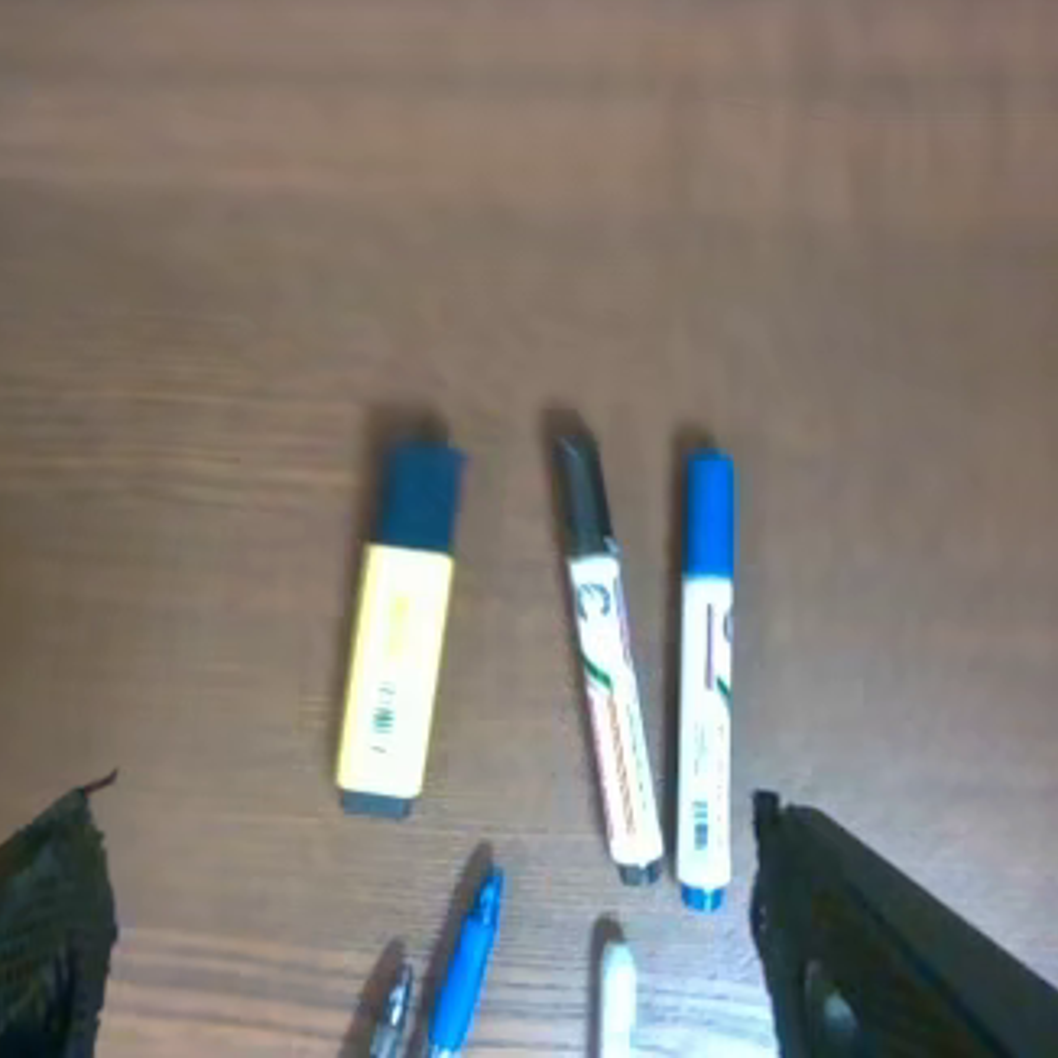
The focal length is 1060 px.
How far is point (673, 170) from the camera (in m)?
0.346
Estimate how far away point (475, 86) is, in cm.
34.7
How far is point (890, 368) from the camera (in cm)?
34.2
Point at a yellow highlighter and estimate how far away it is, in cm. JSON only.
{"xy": [407, 566], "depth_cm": 32.1}
